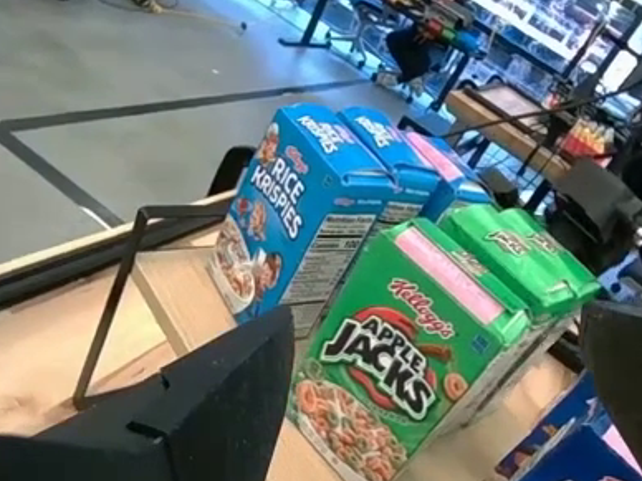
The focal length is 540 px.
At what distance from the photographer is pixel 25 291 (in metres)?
0.462

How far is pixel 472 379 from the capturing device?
0.733 feet

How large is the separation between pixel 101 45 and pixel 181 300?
3.079 metres

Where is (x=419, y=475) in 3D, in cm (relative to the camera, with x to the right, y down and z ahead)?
(5.6, 13.3, 29.9)

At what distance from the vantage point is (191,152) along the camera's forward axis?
2.498 meters

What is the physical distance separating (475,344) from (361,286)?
6.0 cm

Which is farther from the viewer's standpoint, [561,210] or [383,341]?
[561,210]

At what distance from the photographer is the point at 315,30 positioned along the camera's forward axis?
4.551 m

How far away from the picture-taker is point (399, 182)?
0.288 m

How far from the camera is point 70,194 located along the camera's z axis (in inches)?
75.55

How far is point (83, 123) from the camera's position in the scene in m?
2.317

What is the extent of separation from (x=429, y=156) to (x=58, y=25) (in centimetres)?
320.6

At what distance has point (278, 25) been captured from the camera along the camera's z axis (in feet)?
15.820

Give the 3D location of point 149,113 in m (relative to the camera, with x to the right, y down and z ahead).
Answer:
(-0.795, -0.601, 2.632)

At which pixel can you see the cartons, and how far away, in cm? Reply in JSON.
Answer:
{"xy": [399, 331], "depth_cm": 24.2}

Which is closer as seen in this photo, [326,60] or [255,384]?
[255,384]

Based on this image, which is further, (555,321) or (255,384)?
(555,321)

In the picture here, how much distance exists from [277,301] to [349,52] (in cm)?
440.9
